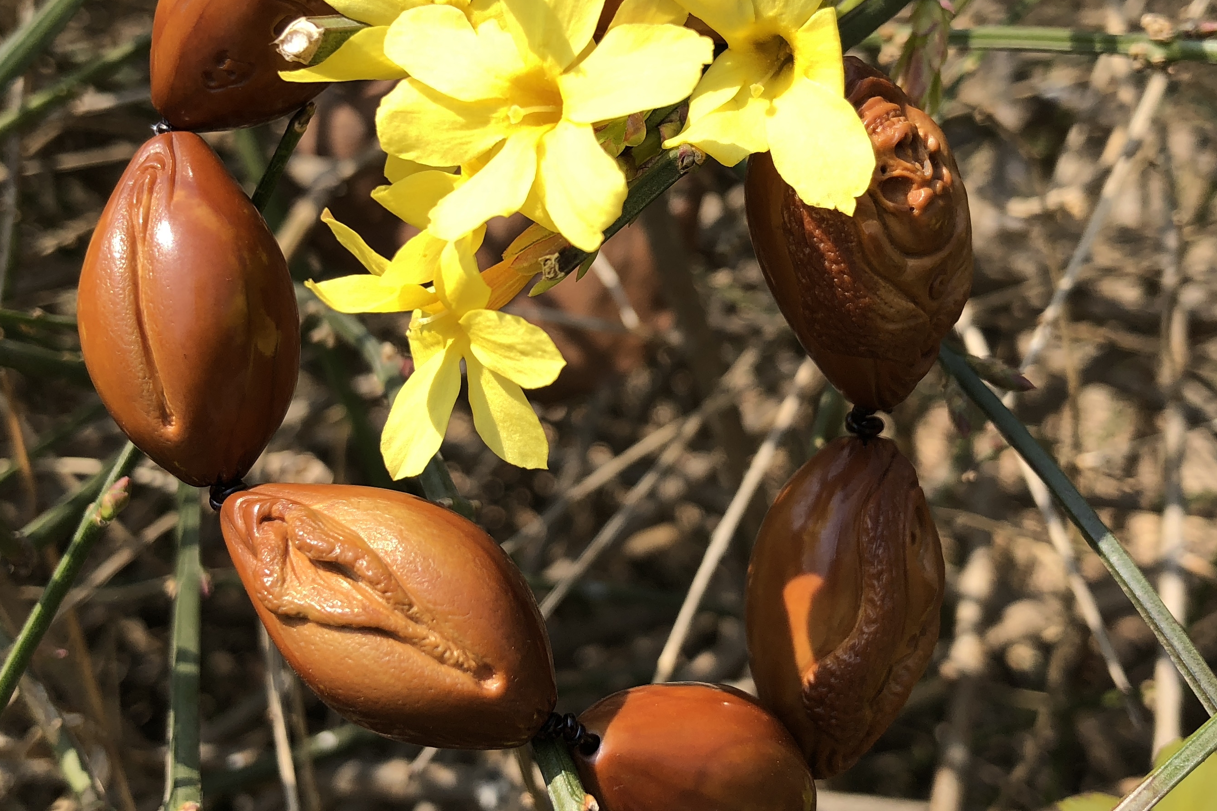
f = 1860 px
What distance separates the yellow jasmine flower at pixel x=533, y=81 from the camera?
about 156 mm
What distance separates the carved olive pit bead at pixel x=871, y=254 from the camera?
about 161 mm
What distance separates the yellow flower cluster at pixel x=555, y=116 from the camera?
about 159 mm
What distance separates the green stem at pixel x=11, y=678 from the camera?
about 190 mm
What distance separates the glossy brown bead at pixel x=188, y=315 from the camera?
about 163 mm
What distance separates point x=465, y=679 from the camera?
about 155 mm
